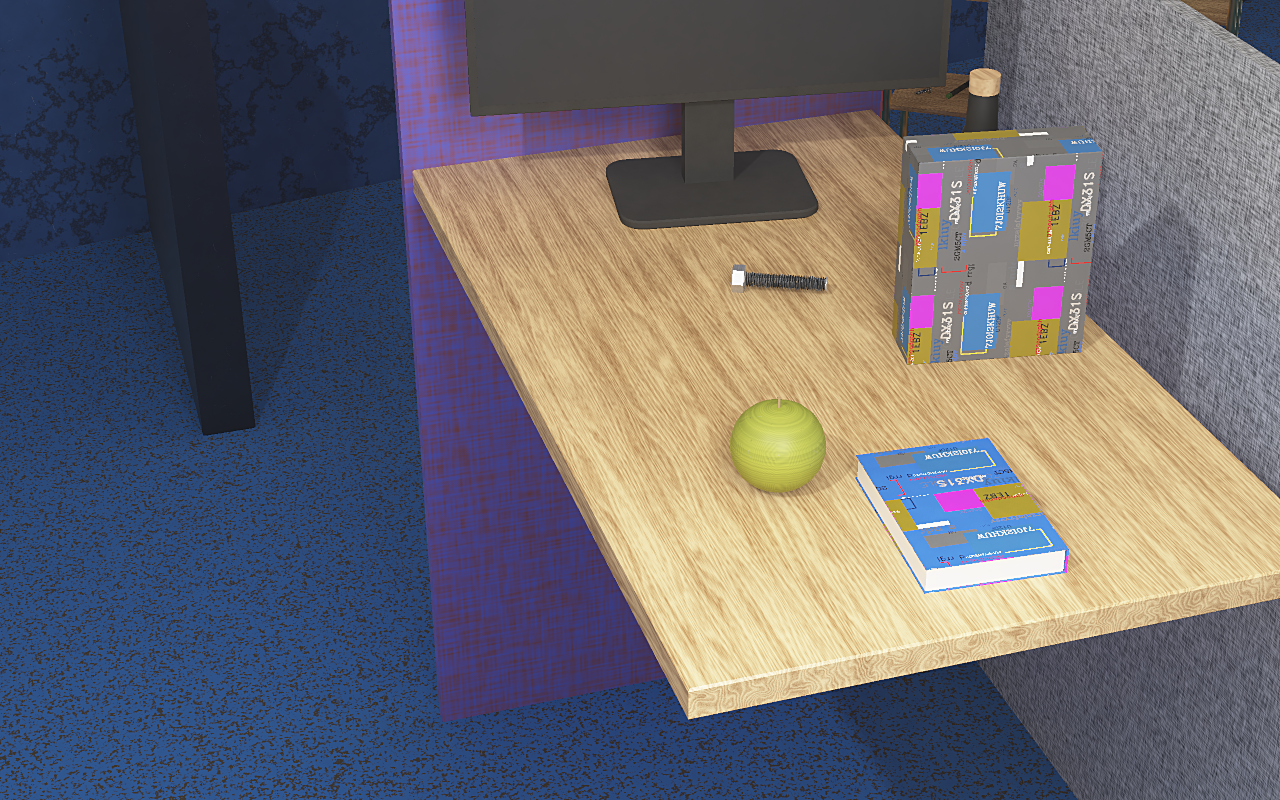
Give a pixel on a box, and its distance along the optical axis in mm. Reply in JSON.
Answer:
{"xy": [994, 243], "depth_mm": 1989}

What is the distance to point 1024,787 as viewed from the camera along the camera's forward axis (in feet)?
8.943

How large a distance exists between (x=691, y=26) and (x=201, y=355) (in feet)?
4.608

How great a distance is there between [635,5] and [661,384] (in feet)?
1.550

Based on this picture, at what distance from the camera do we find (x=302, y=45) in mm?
4134

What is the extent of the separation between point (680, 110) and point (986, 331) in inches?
24.39

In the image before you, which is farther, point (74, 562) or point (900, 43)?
point (74, 562)

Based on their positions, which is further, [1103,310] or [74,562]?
[74,562]

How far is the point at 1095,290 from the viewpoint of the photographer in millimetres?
2440

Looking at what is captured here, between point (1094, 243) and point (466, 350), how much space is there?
75.3 cm

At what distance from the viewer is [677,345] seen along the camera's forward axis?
2.082 meters

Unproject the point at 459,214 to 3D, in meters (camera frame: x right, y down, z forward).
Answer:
(-0.198, -0.204, 2.344)

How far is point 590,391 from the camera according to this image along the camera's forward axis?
200.7 cm

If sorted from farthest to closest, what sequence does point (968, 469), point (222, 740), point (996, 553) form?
point (222, 740) → point (968, 469) → point (996, 553)

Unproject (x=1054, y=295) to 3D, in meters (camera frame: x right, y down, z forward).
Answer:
(0.394, -0.099, 2.026)

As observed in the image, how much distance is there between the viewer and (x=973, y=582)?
1.729 m

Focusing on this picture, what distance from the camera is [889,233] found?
7.523 feet

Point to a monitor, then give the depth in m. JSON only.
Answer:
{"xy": [702, 77], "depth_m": 2.313}

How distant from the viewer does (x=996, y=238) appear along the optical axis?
1987 millimetres
